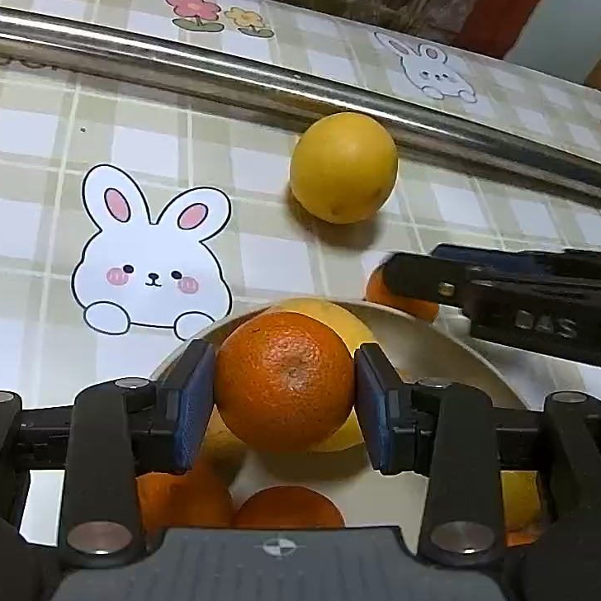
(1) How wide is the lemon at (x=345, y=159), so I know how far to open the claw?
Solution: 2.1 in
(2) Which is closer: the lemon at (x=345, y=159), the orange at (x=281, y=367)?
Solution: The orange
